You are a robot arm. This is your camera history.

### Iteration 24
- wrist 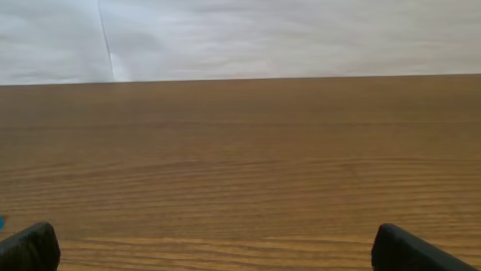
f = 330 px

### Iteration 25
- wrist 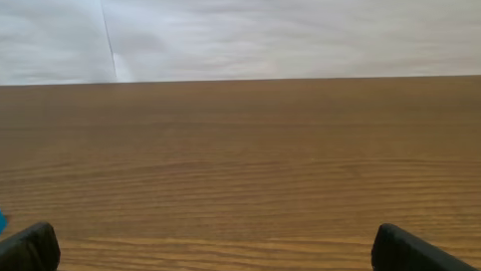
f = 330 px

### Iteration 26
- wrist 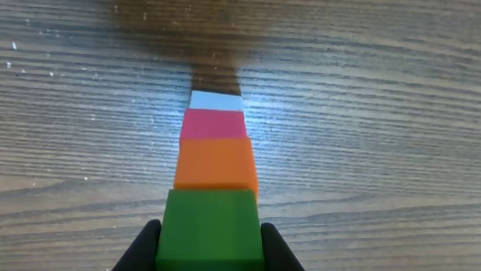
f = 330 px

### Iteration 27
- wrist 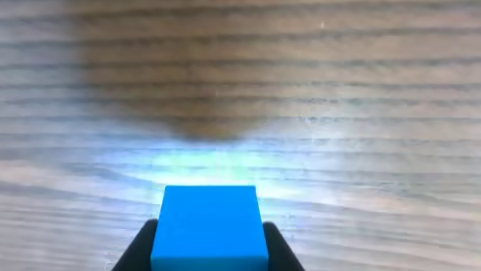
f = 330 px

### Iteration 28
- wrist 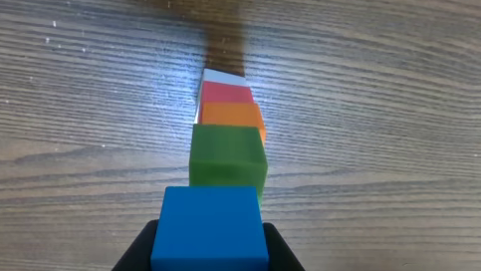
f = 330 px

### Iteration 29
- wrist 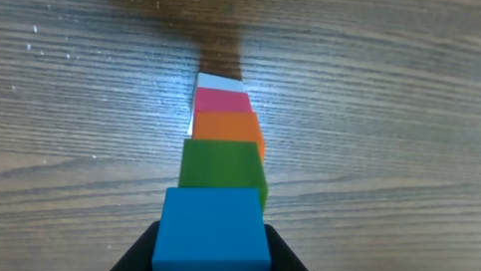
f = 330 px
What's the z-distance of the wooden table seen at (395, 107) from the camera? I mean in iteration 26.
about 179 millimetres
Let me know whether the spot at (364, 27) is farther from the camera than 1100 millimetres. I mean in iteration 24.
nope
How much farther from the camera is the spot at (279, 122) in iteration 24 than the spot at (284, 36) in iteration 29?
318 millimetres
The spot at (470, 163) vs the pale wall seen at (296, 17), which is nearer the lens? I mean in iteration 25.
the spot at (470, 163)
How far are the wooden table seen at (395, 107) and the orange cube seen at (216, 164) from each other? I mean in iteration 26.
about 117 millimetres
